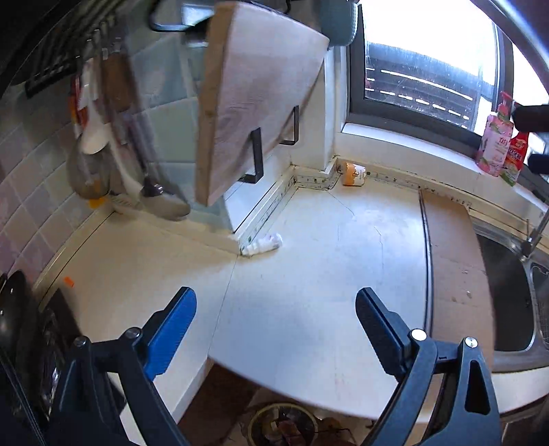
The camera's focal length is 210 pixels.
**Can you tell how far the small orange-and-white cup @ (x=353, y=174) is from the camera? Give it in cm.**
48.6 cm

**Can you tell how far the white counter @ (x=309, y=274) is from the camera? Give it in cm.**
34.7 cm

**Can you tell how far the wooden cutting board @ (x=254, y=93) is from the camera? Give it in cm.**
18.7 cm

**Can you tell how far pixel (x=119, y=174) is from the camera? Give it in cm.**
30.8 cm

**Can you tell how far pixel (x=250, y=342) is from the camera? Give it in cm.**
27.4 cm

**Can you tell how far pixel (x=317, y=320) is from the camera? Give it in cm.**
28.8 cm

